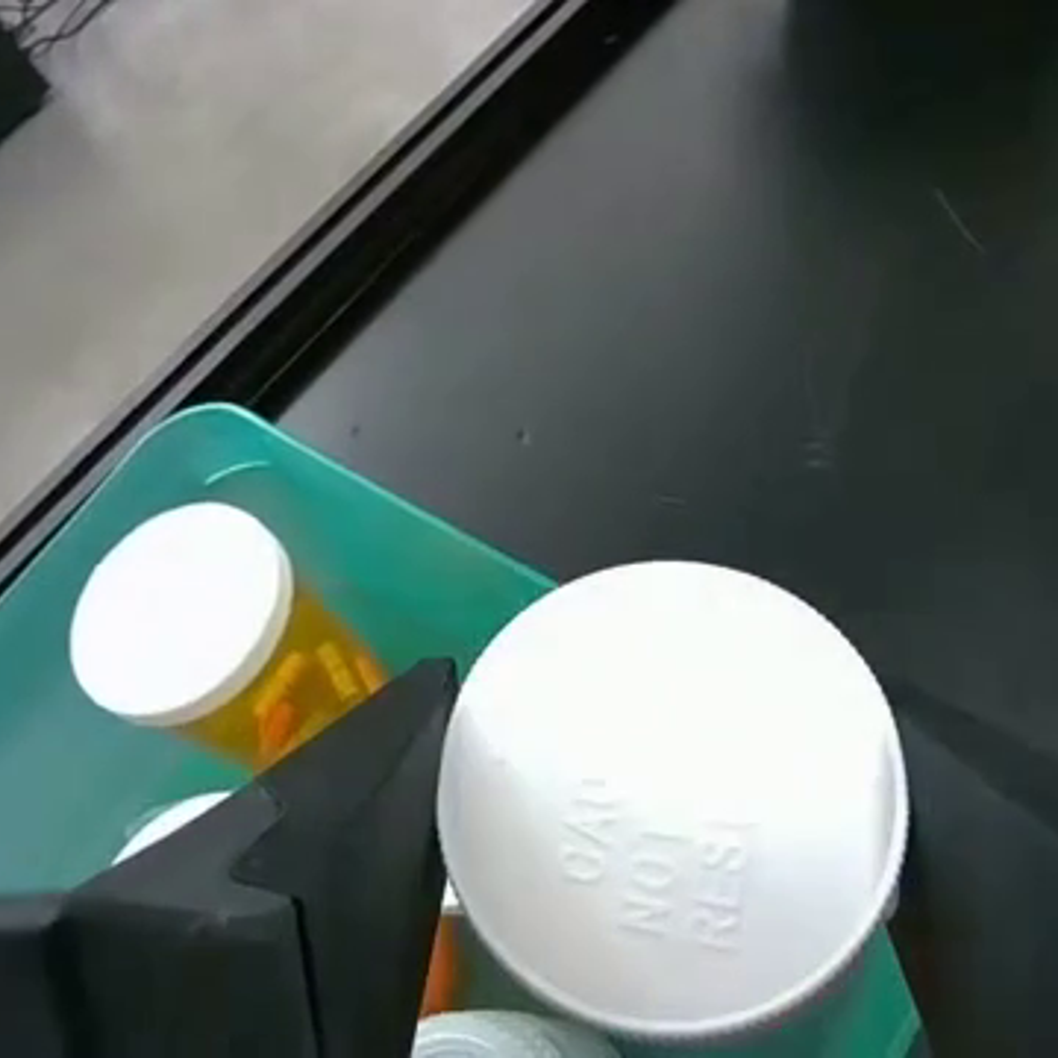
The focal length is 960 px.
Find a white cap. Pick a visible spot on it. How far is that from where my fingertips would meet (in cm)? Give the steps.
Where the fingertips would meet: pixel (655, 704), depth ≈ 11.0 cm
White cap: pixel (668, 800), depth ≈ 8.6 cm
Ahead = object depth - fingertip depth = 8.6 - 11.0 = -2.4 cm
Right of the fingertips ≈ -0.1 cm
Down from the fingertips ≈ 0.5 cm
Total distance = √(ahead² + right² + down²) = √((-2.4)² + (-0.1)² + 0.5²) = 2.5 cm
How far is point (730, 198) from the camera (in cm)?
29.1
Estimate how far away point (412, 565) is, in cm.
21.4
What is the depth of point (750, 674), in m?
0.092
